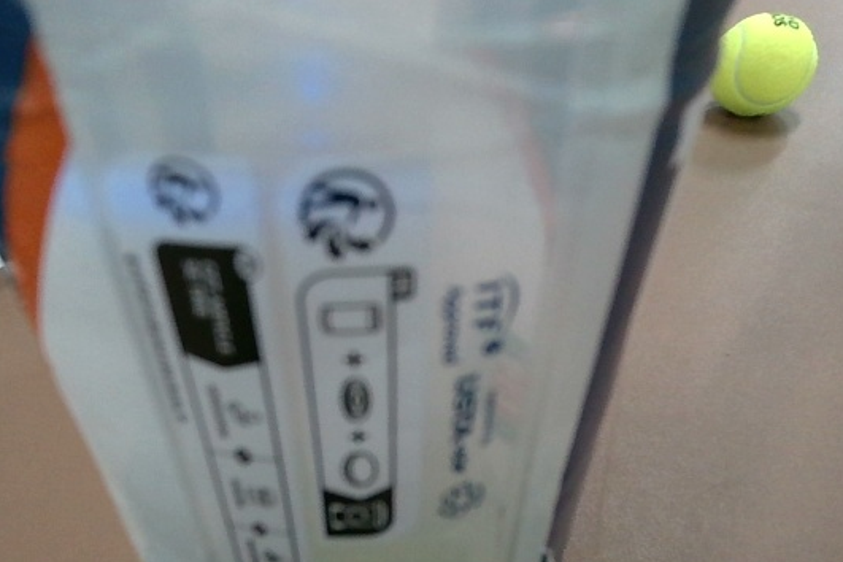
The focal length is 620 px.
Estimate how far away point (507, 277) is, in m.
0.061
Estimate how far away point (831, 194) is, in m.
0.369
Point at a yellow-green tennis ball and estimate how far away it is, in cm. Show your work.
Location: (766, 65)
Edges: (764, 13), (764, 113)
Span in pixels = 113 - 13 = 100 px
Physical span ≈ 6.3 cm
Distance from the camera = focal length × physical span / span in pixels = 620 × 6.3 / 100 = 39.1 cm
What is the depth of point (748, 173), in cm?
39.3
